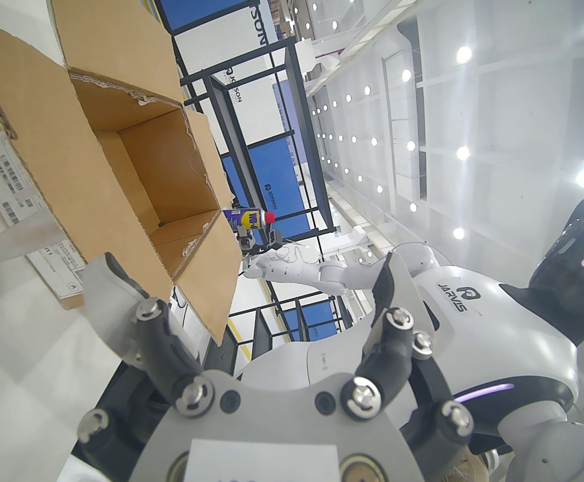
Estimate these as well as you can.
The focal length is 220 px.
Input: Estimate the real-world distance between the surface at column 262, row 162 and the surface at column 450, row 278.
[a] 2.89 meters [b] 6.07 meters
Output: [a]
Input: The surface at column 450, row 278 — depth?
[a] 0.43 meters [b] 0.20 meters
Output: [a]
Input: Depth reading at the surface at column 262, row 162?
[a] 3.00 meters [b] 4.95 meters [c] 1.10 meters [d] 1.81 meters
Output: [a]
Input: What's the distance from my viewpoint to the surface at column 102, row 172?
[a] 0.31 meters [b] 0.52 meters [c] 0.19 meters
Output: [c]
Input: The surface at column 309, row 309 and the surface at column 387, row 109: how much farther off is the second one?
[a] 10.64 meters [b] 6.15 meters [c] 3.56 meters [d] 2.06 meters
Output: [d]
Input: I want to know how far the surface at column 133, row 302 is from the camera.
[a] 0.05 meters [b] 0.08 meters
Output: [b]
